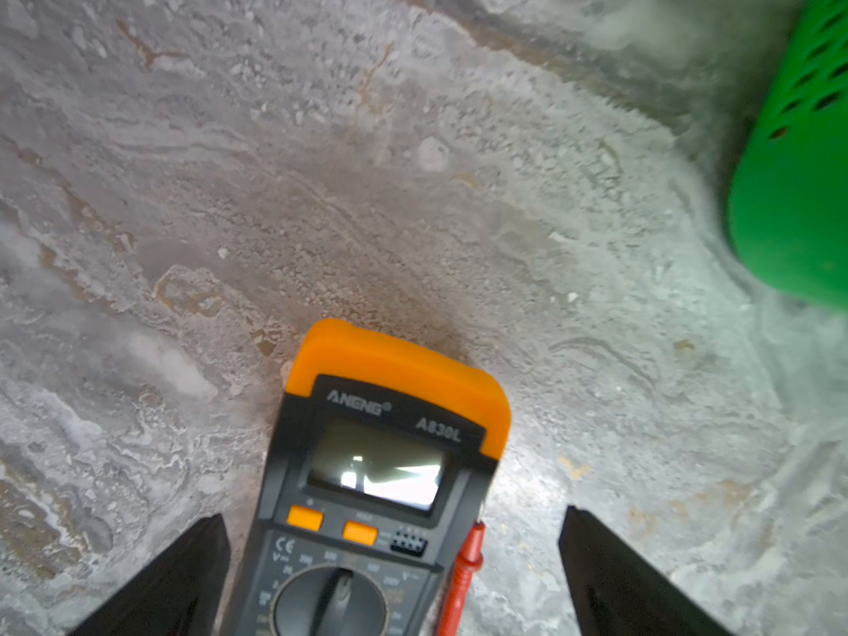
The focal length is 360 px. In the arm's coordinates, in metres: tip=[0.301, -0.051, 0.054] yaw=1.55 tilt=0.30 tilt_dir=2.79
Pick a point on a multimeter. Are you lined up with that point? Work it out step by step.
Multimeter: pixel (390, 433)
Spot straight below the gripper: (390, 500)
Error right in the picture ~ 0.001 m
Error up in the picture ~ 0.020 m
Picture right, in the arm's axes = (cos(yaw), sin(yaw)) = (cos(1.55), sin(1.55)) = (0.021, 1.000)
Picture up, in the arm's axes = (-sin(yaw), cos(yaw)) = (-1.000, 0.021)
Move = error right * picture right + error up * picture up = 0.001 * (0.021, 1.000) + 0.020 * (-1.000, 0.021) = (-0.020, 0.001) m
Target = tip + move = (0.301, -0.051) + (-0.020, 0.001) = (0.281, -0.050) m
Distance to move = sqrt((-0.020)**2 + 0.001**2) = 0.02002 m
Lined up (within 0.02 m)? 0.02002 >= 0.02, so no
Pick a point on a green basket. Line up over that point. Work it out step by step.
Green basket: pixel (814, 135)
Spot straight below the gripper: (390, 500)
Error right in the picture ~ 0.112 m
Error up in the picture ~ 0.095 m
Picture right, in the arm's axes = (cos(yaw), sin(yaw)) = (cos(1.55), sin(1.55)) = (0.021, 1.000)
Picture up, in the arm's axes = (-sin(yaw), cos(yaw)) = (-1.000, 0.021)
Move = error right * picture right + error up * picture up = 0.112 * (0.021, 1.000) + 0.095 * (-1.000, 0.021) = (-0.093, 0.114) m
Target = tip + move = (0.301, -0.051) + (-0.093, 0.114) = (0.208, 0.063) m
Distance to move = sqrt((-0.093)**2 + 0.114**2) = 0.147 m
Lined up before the move (within 0.02 m)? 0.147 >= 0.02, so no
